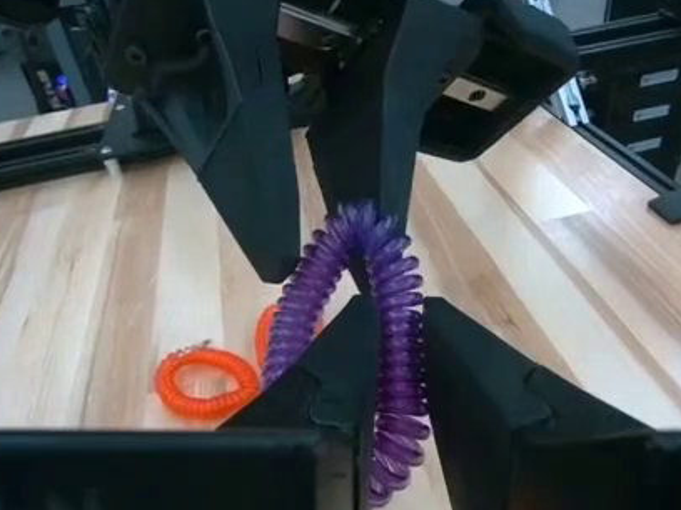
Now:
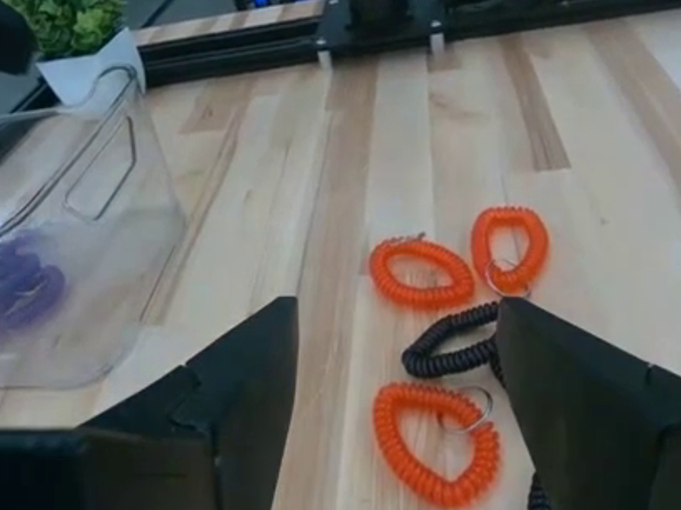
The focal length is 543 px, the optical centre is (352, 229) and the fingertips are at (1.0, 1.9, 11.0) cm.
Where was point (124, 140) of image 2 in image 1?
out of view
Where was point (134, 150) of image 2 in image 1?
out of view
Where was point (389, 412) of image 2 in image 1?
out of view
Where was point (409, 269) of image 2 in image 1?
[198, 379]
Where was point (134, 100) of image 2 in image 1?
out of view
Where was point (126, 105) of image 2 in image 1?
out of view
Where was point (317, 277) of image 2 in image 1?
[103, 403]
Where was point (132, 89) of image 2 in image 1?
out of view
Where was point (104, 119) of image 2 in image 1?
out of view
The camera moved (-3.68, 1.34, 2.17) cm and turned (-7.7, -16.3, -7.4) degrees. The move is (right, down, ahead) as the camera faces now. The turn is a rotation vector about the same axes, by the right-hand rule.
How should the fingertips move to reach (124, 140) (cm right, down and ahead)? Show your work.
In image 1: out of view, so can't triangulate
Depth by eye ≈ 30.5 cm
Right of the camera = (x − centre x) × depth ÷ focal length = (124 − 352) × 30.5 ÷ 543 = -12.8 cm
Down from the camera = (y − centre y) × depth ÷ focal length = (140 − 229) × 30.5 ÷ 543 = -5.0 cm
Offset = (right, down, depth) − fingertips = (-12.8, -5.0, 30.5) − (1.0, 1.9, 11.0) = (-13.8, -6.9, 19.5) cm
If I closed now, would that point be between the fingertips? no
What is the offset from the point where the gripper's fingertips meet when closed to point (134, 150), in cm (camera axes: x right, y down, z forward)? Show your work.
In image 1: out of view, so can't triangulate
Depth by eye ≈ 31.3 cm
Right of the camera = (x − centre x) × depth ÷ focal length = (134 − 352) × 31.3 ÷ 543 = -12.6 cm
Down from the camera = (y − centre y) × depth ÷ focal length = (150 − 229) × 31.3 ÷ 543 = -4.6 cm
Offset = (right, down, depth) − fingertips = (-12.6, -4.6, 31.3) − (1.0, 1.9, 11.0) = (-13.6, -6.5, 20.3) cm
If I closed now, would that point be between the fingertips? no
